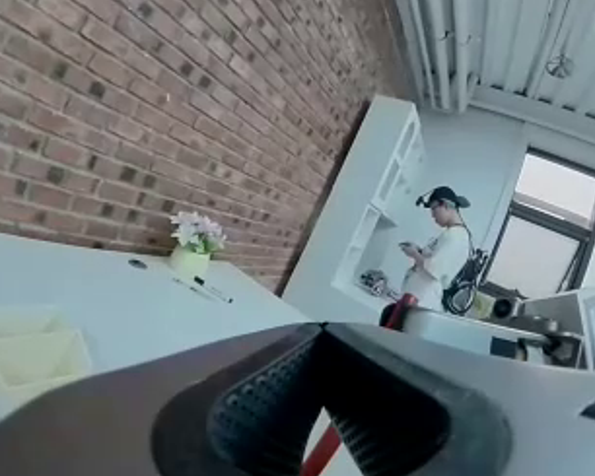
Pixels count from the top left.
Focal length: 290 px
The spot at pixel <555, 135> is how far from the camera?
Around 2106 millimetres

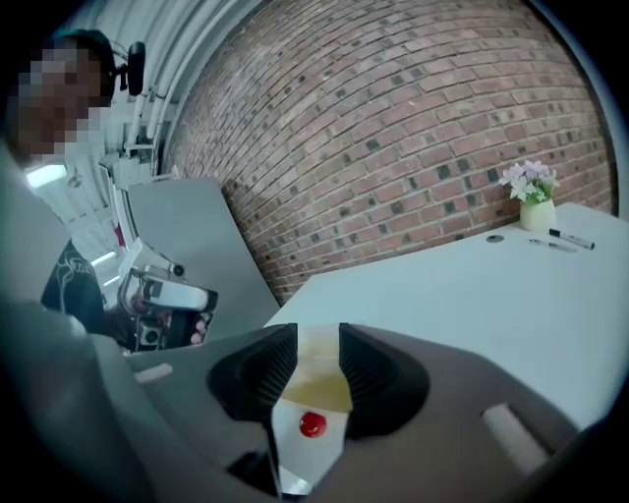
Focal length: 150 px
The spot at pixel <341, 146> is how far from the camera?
Around 465 millimetres

